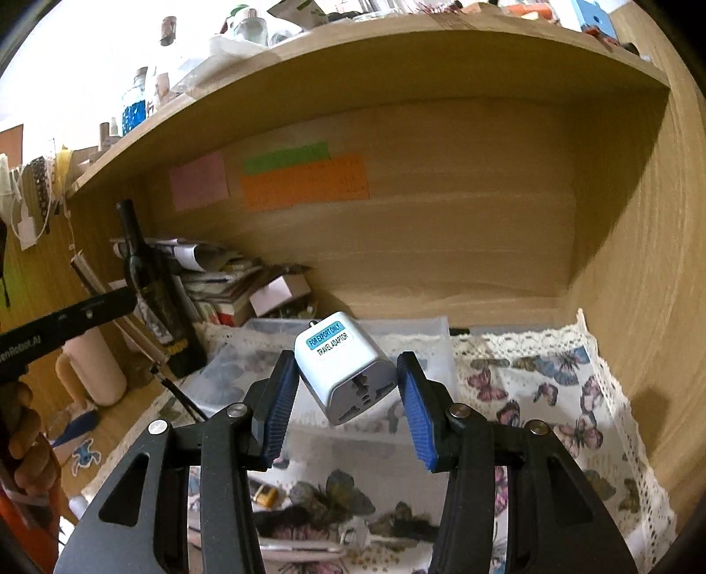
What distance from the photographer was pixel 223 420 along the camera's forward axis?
69 mm

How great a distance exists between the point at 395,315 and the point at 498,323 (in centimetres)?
17.4

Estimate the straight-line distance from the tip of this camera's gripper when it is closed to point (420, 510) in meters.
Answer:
0.162

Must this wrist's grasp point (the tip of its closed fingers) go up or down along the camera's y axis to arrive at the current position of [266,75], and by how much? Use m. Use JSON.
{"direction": "up", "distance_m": 0.191}

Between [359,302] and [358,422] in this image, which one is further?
[359,302]

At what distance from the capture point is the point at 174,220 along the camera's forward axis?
46.8 cm

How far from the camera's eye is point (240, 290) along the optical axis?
1.278 feet

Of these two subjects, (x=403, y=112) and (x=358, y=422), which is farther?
(x=403, y=112)

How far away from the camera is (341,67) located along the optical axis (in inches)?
6.02

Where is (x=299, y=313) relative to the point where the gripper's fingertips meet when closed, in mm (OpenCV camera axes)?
(-71, -7, 276)

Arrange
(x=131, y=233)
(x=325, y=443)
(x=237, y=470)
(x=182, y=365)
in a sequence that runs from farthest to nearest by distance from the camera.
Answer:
1. (x=182, y=365)
2. (x=131, y=233)
3. (x=325, y=443)
4. (x=237, y=470)

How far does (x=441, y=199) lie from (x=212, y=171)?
378 millimetres

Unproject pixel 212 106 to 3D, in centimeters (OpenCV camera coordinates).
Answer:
(-11.5, -16.1, 17.2)

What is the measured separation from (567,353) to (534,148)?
27.8 cm

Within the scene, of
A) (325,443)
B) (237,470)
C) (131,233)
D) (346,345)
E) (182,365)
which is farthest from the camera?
(182,365)

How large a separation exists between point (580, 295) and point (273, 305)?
0.458 metres

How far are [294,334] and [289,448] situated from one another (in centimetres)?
16.0

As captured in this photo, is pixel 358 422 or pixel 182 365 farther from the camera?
pixel 182 365

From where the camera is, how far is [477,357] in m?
0.325

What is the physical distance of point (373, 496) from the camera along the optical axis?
0.620ft

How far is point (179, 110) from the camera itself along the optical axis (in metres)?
0.154

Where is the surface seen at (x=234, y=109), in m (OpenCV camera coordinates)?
(-0.107, -0.177, 0.202)

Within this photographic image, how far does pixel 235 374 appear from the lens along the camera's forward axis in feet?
1.169

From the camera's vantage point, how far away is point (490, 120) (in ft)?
0.874

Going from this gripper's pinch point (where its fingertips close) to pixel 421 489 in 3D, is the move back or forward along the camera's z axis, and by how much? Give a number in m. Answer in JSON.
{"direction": "forward", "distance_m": 0.057}

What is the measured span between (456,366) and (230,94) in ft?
1.240

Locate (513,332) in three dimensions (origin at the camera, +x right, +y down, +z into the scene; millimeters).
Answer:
(232, 54, 324)
